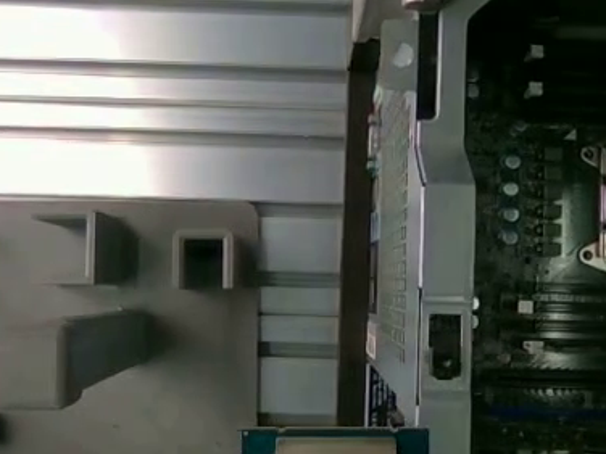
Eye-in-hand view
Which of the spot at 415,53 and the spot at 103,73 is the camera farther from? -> the spot at 103,73
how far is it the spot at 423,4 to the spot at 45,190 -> approx. 10 inches
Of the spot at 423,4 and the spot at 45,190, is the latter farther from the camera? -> yep
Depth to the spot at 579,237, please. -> approx. 13 inches
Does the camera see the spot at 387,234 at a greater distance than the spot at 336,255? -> nope
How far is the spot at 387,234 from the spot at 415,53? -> approx. 3 inches
